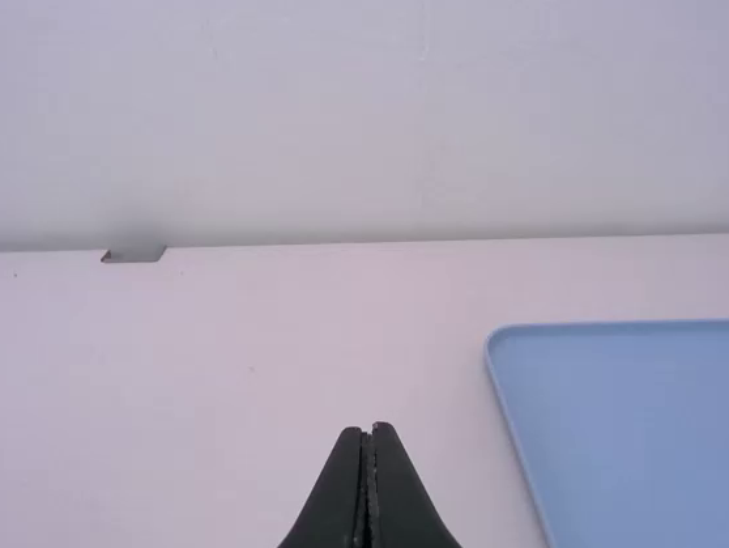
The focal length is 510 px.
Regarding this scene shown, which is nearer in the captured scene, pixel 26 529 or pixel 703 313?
pixel 26 529

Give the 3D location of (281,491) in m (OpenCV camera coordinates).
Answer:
(-0.051, 0.132, 0.313)

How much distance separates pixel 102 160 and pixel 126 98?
0.253ft

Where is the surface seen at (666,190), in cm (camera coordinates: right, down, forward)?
(34.0, -9.4, 57.1)

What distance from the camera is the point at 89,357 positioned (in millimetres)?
419

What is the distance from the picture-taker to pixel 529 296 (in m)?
0.487

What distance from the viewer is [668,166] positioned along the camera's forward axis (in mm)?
556

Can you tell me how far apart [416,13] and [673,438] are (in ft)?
1.345

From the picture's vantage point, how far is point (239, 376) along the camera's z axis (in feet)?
1.311

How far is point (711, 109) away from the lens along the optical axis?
524 mm

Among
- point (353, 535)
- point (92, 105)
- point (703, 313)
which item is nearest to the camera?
point (353, 535)

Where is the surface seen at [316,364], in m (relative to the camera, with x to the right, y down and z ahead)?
(-0.038, 0.072, 0.410)

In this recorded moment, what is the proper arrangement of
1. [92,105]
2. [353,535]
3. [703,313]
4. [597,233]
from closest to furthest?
[353,535]
[703,313]
[92,105]
[597,233]

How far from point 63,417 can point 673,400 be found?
43.7 centimetres

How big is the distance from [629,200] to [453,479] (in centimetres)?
41.4

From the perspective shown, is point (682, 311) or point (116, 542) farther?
point (682, 311)

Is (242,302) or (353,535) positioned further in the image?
(242,302)

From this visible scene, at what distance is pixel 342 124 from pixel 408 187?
0.327ft

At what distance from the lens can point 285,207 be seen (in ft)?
1.903

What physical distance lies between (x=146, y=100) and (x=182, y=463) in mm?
368

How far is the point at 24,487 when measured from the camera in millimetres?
316

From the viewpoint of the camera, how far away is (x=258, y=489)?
0.314 m

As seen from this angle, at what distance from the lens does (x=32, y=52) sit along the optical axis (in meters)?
0.492
